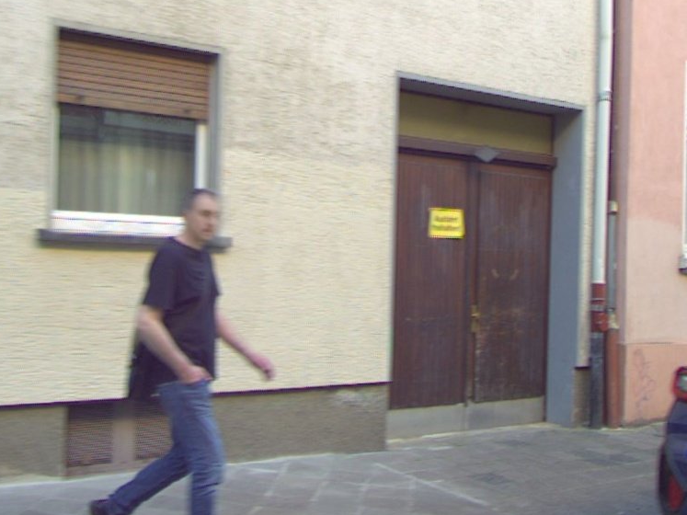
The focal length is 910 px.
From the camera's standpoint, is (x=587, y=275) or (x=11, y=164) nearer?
(x=11, y=164)

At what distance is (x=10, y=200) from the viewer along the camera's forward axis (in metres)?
5.47

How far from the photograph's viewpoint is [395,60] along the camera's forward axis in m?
7.44

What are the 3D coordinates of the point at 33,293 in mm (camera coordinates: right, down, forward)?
(-1971, 223, 5583)

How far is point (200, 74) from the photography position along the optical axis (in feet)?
21.0

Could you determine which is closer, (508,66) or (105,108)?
(105,108)

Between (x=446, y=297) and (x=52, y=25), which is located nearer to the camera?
(x=52, y=25)

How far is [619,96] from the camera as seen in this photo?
9164 mm

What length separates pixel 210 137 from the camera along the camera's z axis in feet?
21.0

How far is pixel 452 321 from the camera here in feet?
27.6

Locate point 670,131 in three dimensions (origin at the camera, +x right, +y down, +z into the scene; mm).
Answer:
(3286, -1231, 9601)

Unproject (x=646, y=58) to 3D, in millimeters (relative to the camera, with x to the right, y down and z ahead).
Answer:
(2958, -1885, 9310)

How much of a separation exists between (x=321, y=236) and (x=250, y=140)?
36.8 inches

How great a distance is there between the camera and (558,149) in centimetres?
912

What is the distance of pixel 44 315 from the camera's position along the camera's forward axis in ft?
18.4

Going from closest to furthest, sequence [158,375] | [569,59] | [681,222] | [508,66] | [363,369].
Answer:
[158,375] → [363,369] → [508,66] → [569,59] → [681,222]

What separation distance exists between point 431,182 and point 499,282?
4.25 feet

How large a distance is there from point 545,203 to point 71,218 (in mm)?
5060

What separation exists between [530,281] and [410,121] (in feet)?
6.74

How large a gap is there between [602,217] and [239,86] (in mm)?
4234

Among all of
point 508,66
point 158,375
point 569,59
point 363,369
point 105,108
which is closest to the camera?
point 158,375

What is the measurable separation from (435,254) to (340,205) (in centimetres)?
143

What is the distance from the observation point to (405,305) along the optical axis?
26.2ft
